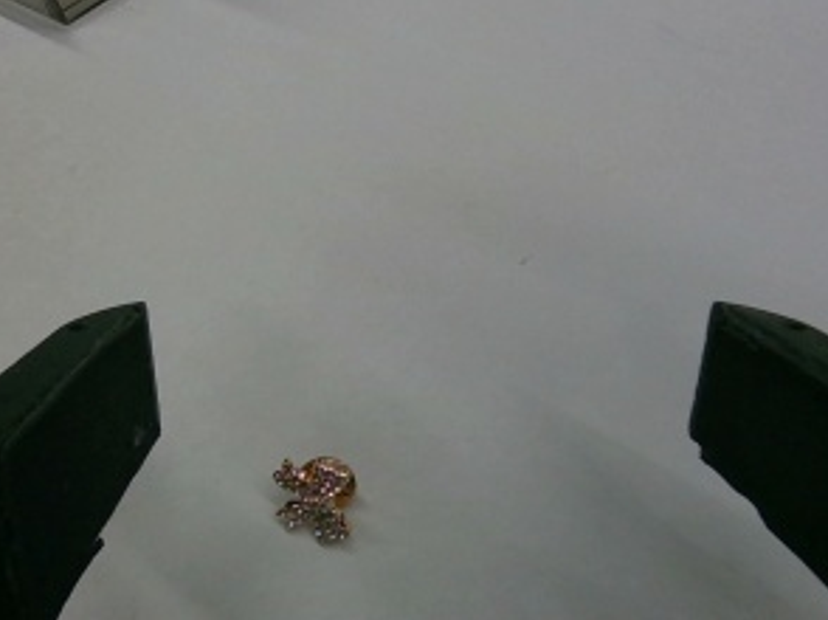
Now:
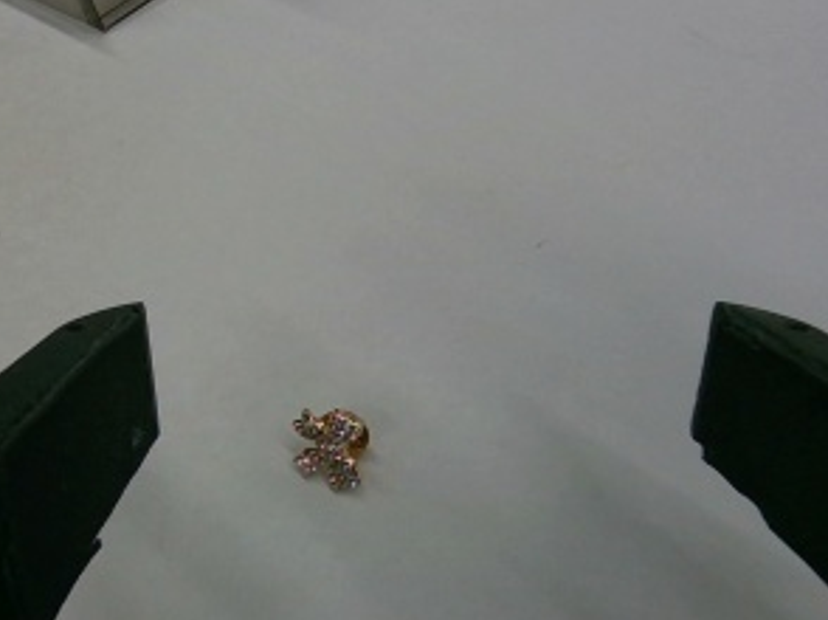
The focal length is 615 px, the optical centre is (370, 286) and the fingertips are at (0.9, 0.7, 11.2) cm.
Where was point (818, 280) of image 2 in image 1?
[812, 280]
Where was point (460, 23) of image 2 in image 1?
[427, 24]
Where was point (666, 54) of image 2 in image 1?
[642, 53]
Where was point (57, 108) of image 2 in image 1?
[21, 112]
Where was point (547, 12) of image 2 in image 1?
[516, 11]
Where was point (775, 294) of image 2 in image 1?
[772, 292]
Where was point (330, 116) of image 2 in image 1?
[301, 122]
